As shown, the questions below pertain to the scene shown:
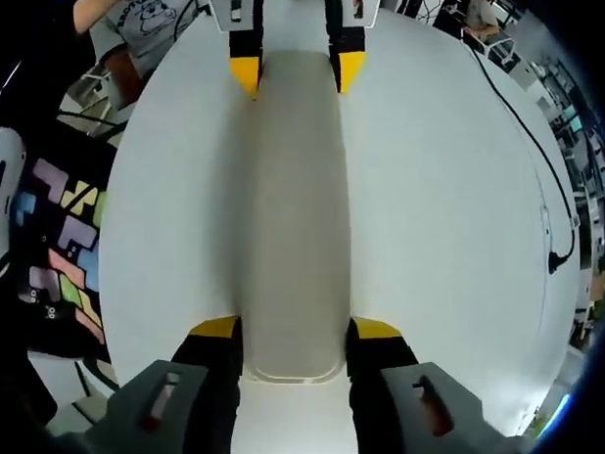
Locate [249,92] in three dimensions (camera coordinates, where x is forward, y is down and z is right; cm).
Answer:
(13.7, -10.9, -4.2)

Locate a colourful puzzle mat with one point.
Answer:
(64, 247)

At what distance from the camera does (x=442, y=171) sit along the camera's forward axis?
142 mm

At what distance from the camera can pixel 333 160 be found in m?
0.105

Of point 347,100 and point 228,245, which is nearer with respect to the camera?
point 228,245

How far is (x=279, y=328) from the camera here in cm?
8.6

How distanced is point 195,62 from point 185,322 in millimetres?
270

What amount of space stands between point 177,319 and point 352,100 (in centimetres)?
22.1

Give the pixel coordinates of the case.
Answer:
(294, 207)

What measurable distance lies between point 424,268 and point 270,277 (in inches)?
4.28

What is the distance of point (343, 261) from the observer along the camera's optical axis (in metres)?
0.097

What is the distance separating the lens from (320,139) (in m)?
0.105

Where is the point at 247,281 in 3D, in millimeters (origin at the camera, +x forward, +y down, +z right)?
(94, 26, -26)

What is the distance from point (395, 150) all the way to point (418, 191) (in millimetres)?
37

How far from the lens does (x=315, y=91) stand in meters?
0.113

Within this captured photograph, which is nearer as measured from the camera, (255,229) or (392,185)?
(255,229)

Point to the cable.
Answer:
(544, 152)

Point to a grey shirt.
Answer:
[142,31]

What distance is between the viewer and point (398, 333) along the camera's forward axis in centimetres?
8.0

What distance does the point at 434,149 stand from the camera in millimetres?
146
